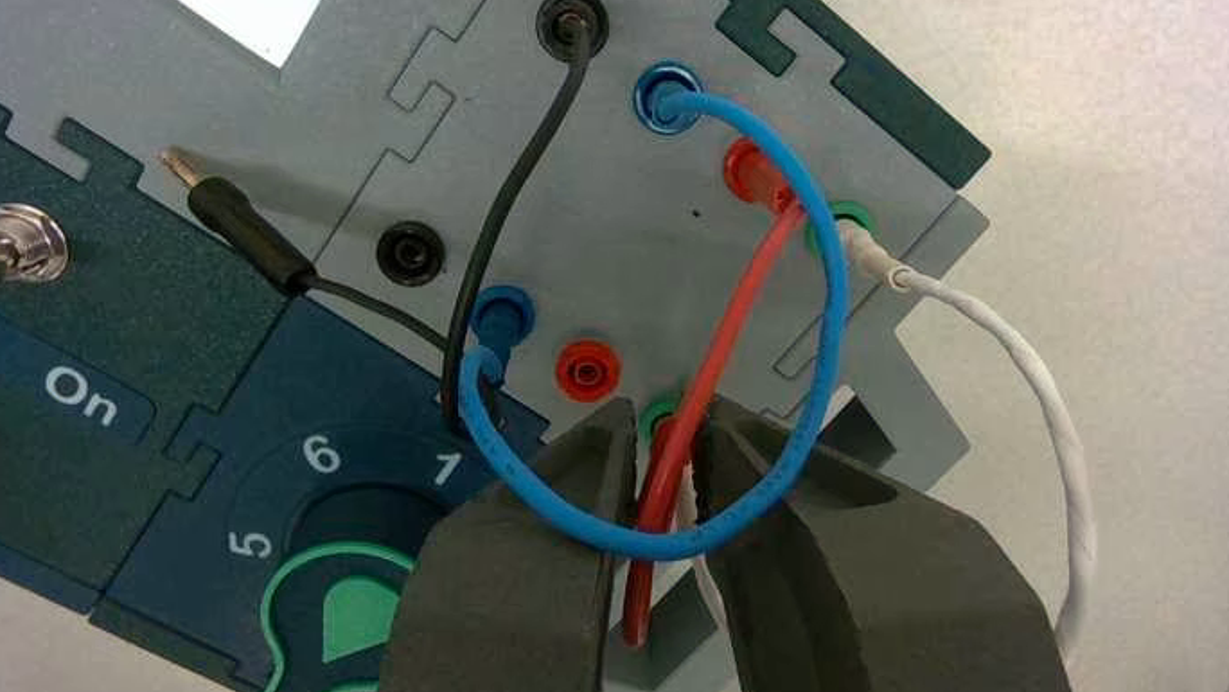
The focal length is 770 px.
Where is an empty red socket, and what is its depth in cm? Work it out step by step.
Position in the image: (586, 369)
Edges: (556, 370), (620, 370)
Size in the image = 620 - 556 = 64 px
Physical size ≈ 1.4 cm
Distance = focal length * physical size / size in the image = 770 * 1.4 / 64 = 16.8 cm
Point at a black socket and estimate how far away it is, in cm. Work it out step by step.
Position in the image: (408, 254)
Edges: (376, 254), (446, 254)
Size in the image = 446 - 376 = 70 px
Physical size ≈ 1.4 cm
Distance = focal length * physical size / size in the image = 770 * 1.4 / 70 = 15.4 cm
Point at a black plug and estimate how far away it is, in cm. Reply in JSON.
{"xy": [238, 209], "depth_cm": 14.2}
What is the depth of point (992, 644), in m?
0.070
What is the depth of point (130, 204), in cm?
15.5
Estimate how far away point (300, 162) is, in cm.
15.3
